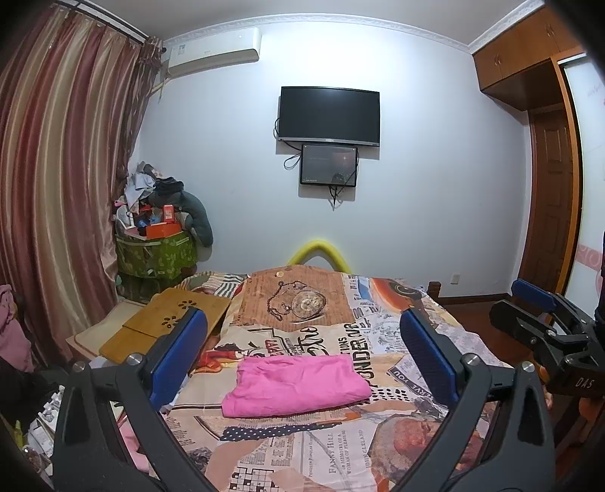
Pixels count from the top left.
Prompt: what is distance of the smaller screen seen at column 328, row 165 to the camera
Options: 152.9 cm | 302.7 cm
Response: 152.9 cm

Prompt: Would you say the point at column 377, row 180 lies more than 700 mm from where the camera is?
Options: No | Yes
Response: Yes

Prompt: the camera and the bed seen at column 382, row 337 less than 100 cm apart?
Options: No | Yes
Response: Yes

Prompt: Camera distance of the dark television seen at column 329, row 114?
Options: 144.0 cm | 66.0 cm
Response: 144.0 cm

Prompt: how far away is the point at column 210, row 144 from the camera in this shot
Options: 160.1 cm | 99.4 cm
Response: 160.1 cm

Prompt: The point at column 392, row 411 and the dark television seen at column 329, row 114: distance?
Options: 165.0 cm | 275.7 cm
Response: 165.0 cm

